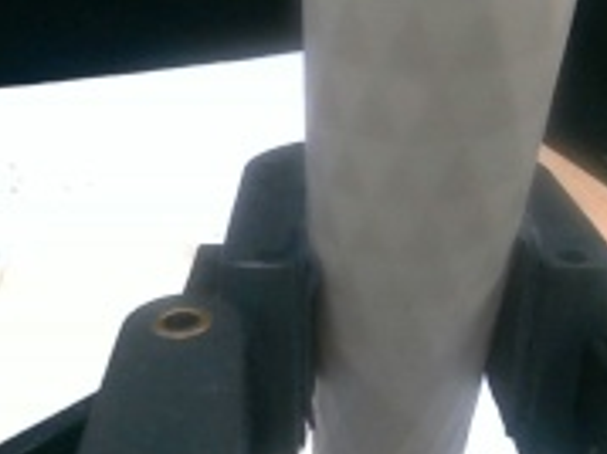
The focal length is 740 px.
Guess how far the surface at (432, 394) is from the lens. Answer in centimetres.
8.9 cm, roughly.

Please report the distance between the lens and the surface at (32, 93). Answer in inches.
Roughly 19.4 in from the viewpoint.

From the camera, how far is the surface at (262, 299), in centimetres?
It's about 7.8 cm away.

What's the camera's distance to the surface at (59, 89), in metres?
About 0.506 m.

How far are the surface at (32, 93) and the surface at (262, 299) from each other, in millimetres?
Estimated: 462 mm.

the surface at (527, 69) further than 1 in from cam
yes

